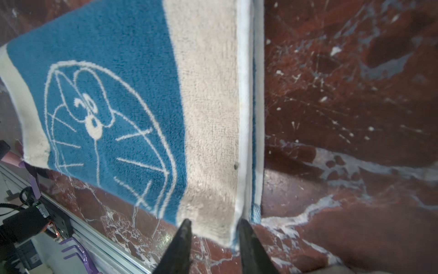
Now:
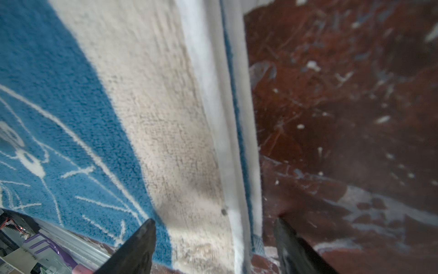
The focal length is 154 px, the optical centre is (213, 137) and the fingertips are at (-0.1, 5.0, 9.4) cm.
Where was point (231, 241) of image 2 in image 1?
[234, 199]
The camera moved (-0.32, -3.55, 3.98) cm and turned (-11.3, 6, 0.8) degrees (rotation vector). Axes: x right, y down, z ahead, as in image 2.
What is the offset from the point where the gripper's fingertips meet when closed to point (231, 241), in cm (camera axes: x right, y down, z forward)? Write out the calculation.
In image 1: (234, 199)
Lens distortion: small
With the camera's turn undone = (234, 199) rotated by (11.3, -6, -0.8) degrees = (218, 165)
Disparity in y = 165 − 241 = -76 px
Pixels from centre = 165 − 137 = 28 px
Depth = (focal length × move down − pixels from centre × move ahead) / disparity = (154 × (-3.55) − 28 × 3.98) / (-76) = (-546.7 − 111.44) / (-76) = -658.14 / (-76) = 8.7 cm
Right of the camera ≈ 1.0 cm
Down from the camera ≈ 5.4 cm
From the fingertips = (right, down, depth) − fingertips = (1.0, 5.4, 8.7) − (-0.1, 5.0, 9.4) = (1.1, 0.4, -0.7) cm
Between the fingers? yes
